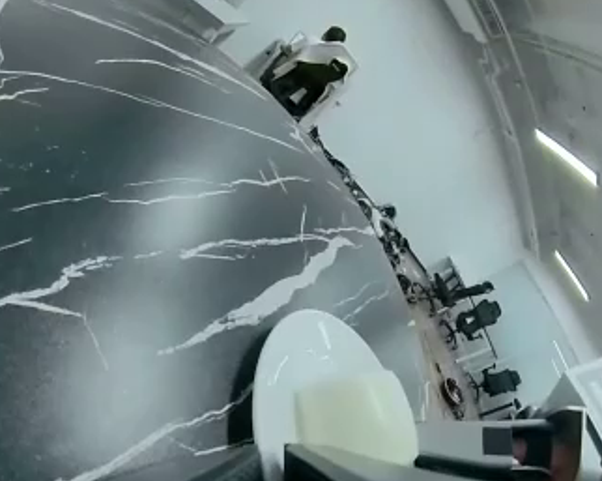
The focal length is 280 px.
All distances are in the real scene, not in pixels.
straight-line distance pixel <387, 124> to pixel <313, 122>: 78.4 inches
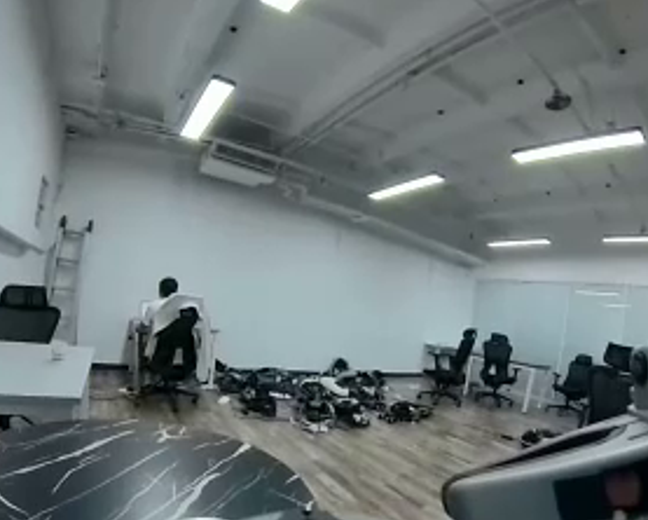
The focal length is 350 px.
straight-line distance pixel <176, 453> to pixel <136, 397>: 114.5 inches
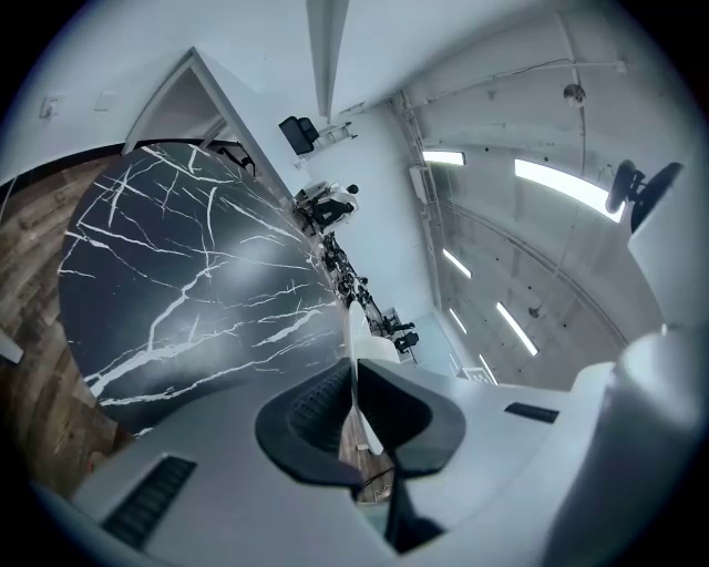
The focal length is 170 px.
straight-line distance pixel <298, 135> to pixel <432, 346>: 273.9 inches
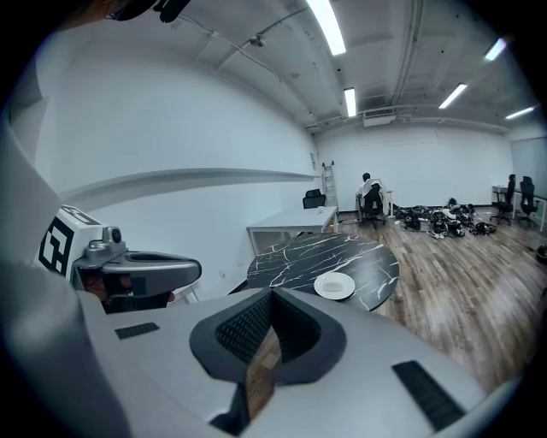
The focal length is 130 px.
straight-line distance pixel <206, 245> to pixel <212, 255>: 4.9 inches
